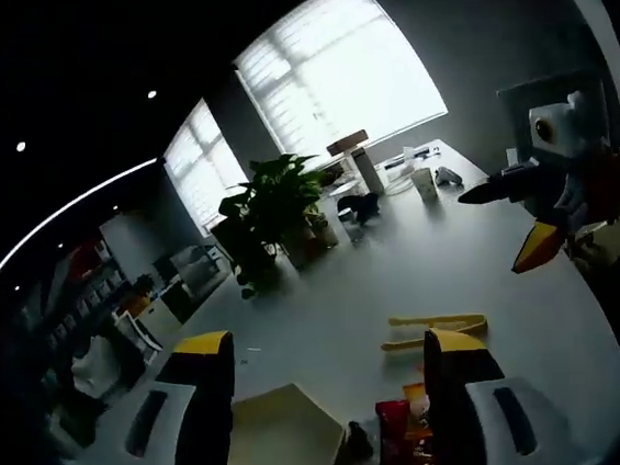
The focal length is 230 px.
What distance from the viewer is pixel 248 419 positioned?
249 mm

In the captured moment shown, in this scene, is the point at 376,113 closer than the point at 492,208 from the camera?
No

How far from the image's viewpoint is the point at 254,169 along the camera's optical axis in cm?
78.2

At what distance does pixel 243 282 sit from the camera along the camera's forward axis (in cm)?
73.2

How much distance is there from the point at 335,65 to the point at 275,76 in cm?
66.3

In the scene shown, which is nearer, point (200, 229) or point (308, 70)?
point (308, 70)

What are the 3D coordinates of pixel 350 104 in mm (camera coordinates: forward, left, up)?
(1947, -367, 1227)

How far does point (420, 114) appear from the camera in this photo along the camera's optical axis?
173.5cm

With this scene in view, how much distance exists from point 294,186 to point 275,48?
2181 mm

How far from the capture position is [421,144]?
72.77 inches

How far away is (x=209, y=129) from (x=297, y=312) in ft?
10.18

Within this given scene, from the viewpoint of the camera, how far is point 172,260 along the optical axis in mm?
2241

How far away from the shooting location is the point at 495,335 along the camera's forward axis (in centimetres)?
18.4

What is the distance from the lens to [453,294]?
0.937ft

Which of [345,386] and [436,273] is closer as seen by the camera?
[345,386]

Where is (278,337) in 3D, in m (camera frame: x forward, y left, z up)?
(0.443, 0.069, -0.217)

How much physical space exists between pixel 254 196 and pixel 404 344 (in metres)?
0.62
